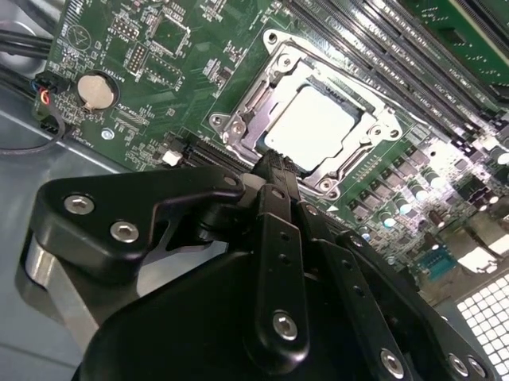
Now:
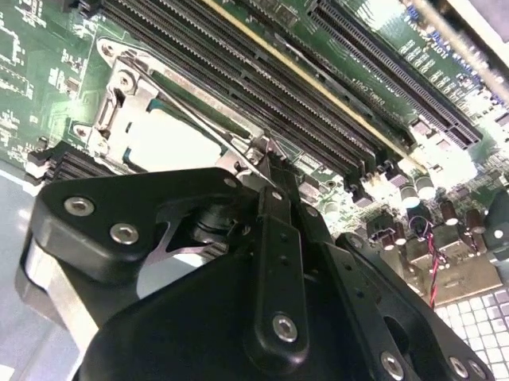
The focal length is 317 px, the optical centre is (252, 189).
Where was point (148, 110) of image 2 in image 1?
[298, 90]
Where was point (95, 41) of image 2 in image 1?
[261, 32]
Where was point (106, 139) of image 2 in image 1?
[246, 123]
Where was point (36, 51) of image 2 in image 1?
[202, 44]
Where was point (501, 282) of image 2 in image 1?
out of view
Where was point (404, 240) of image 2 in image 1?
[497, 199]
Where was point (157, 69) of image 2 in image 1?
[313, 53]
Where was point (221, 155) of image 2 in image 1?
[351, 130]
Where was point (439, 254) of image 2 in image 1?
out of view
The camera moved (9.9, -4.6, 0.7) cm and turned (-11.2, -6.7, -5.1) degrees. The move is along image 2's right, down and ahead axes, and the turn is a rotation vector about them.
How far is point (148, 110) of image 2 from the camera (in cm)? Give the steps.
Same point in image 1: (298, 90)
Lens distortion: small
Corrected for the turn = (298, 90) rotated by (11.2, 6.7, 5.1) degrees = (355, 20)
Shift in x = 355 − 148 = 207 px
Pixels from centre = 355 − 252 = 103 px
Depth = (focal length × move right − pixels from centre × move ahead) ÷ shift = (317 × 9.9 − 103 × 0.7) ÷ 207 = (3138.3 − 72.1) ÷ 207 = 3066.2 ÷ 207 = 14.8 cm
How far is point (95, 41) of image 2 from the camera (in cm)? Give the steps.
Same point in image 1: (261, 32)
Lens distortion: small
Corrected for the turn = (261, 32) rotated by (11.2, 6.7, 5.1) degrees = (321, -54)
Shift in x = 321 − 95 = 226 px
Pixels from centre = 321 − 252 = 69 px
Depth = (focal length × move right − pixels from centre × move ahead) ÷ shift = (317 × 9.9 − 69 × 0.7) ÷ 226 = (3138.3 − 48.3) ÷ 226 = 3090 ÷ 226 = 13.7 cm
